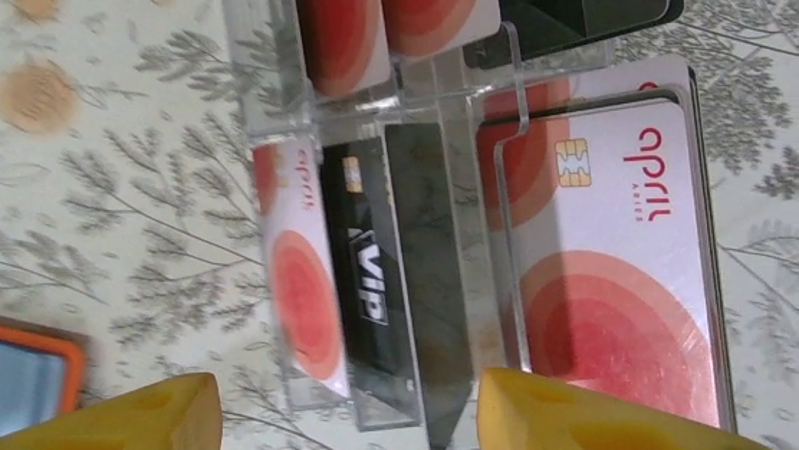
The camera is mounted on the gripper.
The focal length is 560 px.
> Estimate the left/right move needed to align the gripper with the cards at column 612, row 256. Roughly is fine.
6 cm right.
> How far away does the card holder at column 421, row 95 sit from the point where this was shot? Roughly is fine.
16 cm.
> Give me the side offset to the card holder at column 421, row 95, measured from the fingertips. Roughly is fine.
2 cm right.
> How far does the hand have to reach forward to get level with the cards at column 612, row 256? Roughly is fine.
4 cm.
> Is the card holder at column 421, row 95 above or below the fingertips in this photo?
Above.
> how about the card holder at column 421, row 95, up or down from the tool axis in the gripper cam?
Up.
